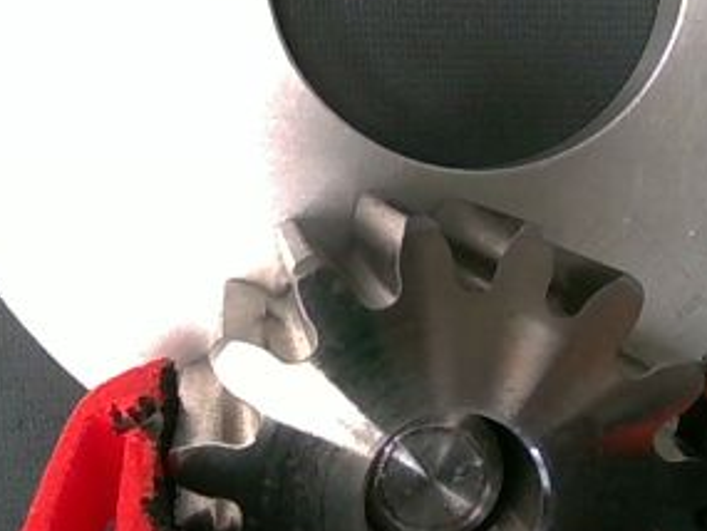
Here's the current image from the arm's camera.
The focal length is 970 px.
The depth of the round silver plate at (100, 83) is 111 mm.
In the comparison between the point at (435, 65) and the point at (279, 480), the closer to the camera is the point at (279, 480).
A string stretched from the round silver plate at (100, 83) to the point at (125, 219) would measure 16 mm.
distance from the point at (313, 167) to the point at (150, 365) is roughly 34 mm
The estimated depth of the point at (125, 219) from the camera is 114 mm.
